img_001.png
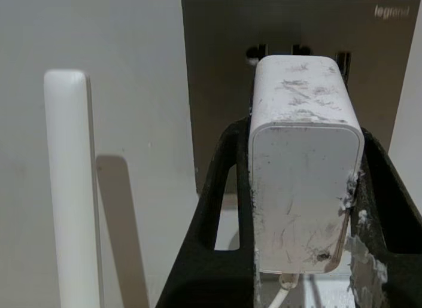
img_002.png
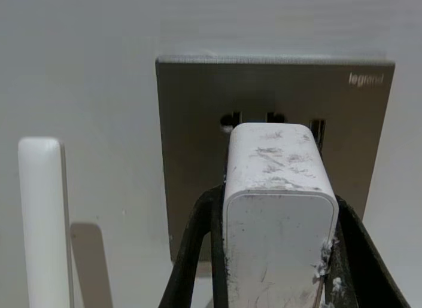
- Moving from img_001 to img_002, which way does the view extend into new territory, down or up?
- up
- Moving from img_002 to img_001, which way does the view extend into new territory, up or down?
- down
